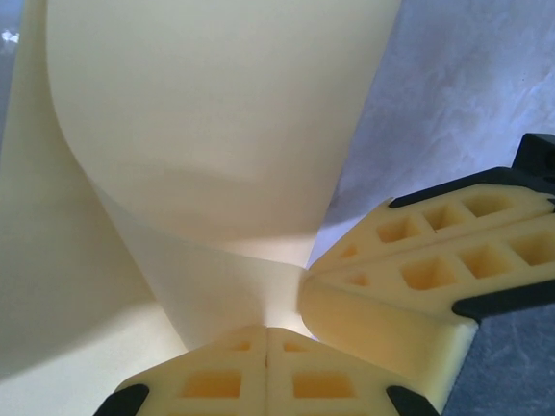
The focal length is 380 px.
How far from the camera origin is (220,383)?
7.3 cm

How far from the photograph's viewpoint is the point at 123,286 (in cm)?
9.0

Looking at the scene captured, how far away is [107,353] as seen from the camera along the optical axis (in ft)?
0.31

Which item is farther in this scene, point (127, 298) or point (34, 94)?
point (127, 298)

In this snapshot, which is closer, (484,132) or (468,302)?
(468,302)

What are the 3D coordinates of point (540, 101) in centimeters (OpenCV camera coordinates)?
(17.4, -7.1, 25.3)

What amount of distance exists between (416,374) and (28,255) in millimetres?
79

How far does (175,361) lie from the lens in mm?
72

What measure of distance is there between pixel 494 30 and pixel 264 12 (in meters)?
0.14

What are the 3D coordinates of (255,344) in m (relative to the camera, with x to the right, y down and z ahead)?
(-0.005, 0.029, 0.081)

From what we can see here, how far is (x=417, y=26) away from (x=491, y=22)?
59 millimetres

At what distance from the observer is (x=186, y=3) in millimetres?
75

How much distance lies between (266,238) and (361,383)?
2.36 inches

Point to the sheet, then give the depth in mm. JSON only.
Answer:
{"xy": [205, 118], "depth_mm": 88}

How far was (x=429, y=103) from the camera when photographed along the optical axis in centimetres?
15.6

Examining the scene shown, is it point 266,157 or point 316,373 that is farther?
point 266,157

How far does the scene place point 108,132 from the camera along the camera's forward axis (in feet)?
0.24

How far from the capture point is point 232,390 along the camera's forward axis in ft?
0.24
